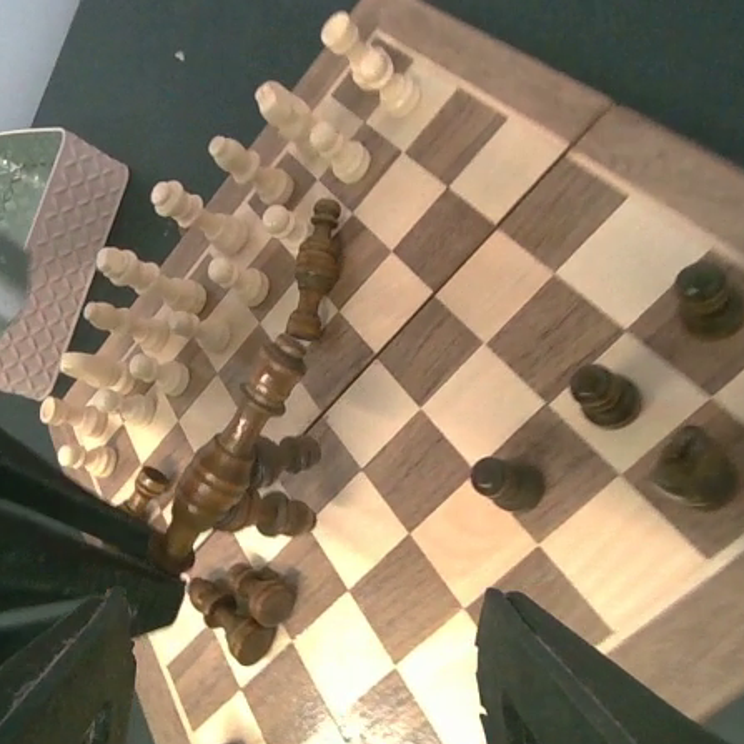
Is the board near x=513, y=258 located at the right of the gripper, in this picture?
Yes.
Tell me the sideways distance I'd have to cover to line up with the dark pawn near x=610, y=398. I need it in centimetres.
Right by 7.9 cm.
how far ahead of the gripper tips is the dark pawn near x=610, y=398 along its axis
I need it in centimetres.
Roughly 8.0 cm.
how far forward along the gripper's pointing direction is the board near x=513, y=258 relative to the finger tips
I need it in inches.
Roughly 5.7 in.
